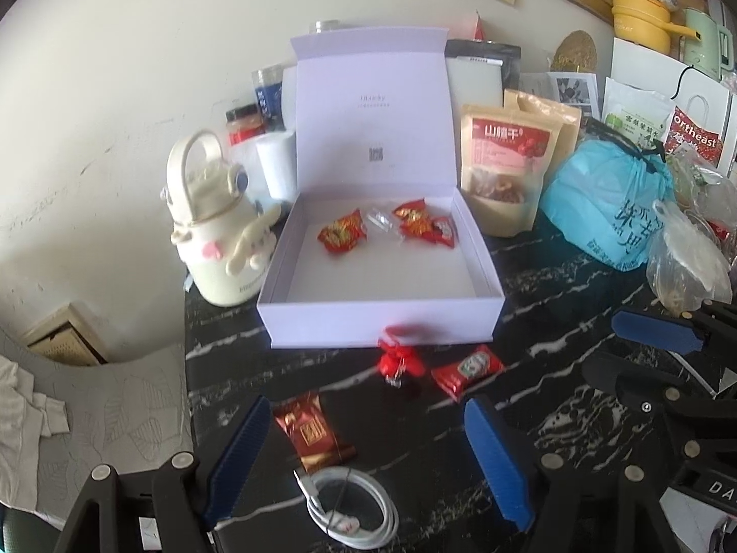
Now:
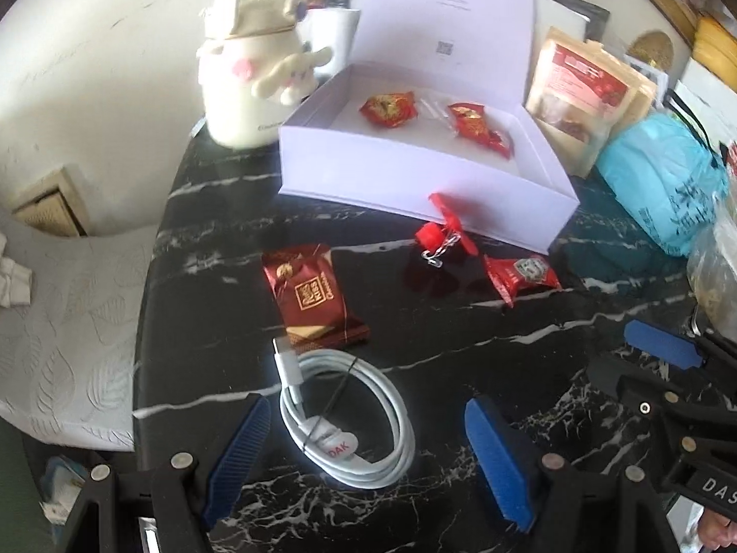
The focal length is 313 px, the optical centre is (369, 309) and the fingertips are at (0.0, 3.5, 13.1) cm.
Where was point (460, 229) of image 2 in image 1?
[411, 352]
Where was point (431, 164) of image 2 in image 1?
[376, 311]
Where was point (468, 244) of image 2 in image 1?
[416, 367]
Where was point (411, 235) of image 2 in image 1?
[375, 363]
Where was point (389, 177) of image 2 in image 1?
[347, 326]
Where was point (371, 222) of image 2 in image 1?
[344, 359]
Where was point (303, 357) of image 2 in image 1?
[315, 476]
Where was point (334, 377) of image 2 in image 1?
[337, 485]
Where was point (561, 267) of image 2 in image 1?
[505, 348]
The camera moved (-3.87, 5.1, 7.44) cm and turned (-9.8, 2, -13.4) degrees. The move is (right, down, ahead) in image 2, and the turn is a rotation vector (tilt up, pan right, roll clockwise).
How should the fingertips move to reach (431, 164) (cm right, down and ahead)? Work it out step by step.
Match in image 1: (376, 311)
Lens distortion: too large to triangulate
Estimated depth ≈ 18.3 cm
Right of the camera ≈ 4.1 cm
Down from the camera ≈ -9.4 cm
Offset = (right, down, depth) - fingertips = (4.1, -9.4, 18.3) - (0.0, 3.5, 13.1) = (4.1, -12.9, 5.2) cm
If I closed now, would that point be between the fingertips? no
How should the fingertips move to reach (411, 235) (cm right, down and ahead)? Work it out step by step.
Match in image 1: (375, 363)
Lens distortion: small
Without the rotation = (375, 363) rotated by (9.8, -2, 13.4) degrees = (358, 308)
Parallax in y = 308 - 235 = 73 px
Pixels from centre = 308 - 309 = -1 px
Depth = (focal length × move down - pixels from centre × move ahead) / parallax = (313 × 5.1 - (-1) × 7.44) / 73 = (1596.3 - (-7.44)) / 73 = 1603.74 / 73 = 22.0 cm
Right of the camera ≈ 3.1 cm
Down from the camera ≈ -5.4 cm
Offset = (right, down, depth) - fingertips = (3.1, -5.4, 22.0) - (0.0, 3.5, 13.1) = (3.1, -8.9, 8.9) cm
If I closed now, would that point be between the fingertips? no
